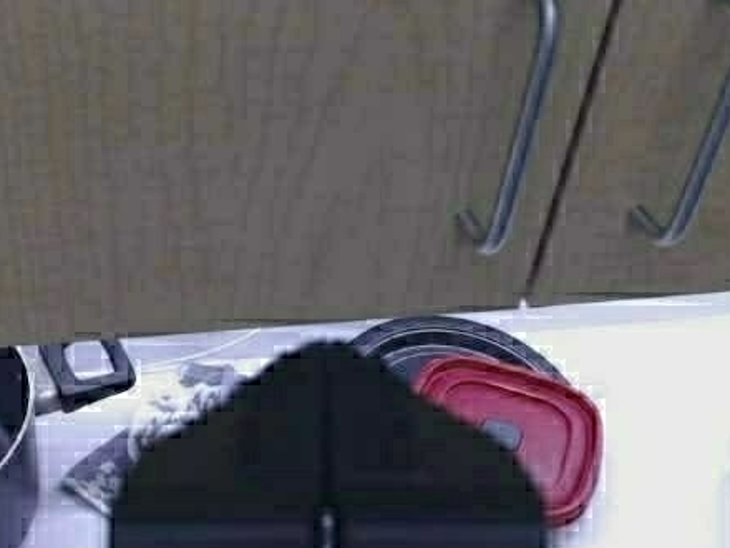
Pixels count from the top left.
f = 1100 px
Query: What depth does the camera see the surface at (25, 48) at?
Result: about 298 millimeters
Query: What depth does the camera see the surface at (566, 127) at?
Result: about 370 millimeters
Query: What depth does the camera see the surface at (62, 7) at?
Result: about 296 millimeters
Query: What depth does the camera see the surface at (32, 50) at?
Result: about 299 millimeters
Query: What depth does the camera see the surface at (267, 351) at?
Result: about 823 millimeters
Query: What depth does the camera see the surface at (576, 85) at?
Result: about 365 millimeters
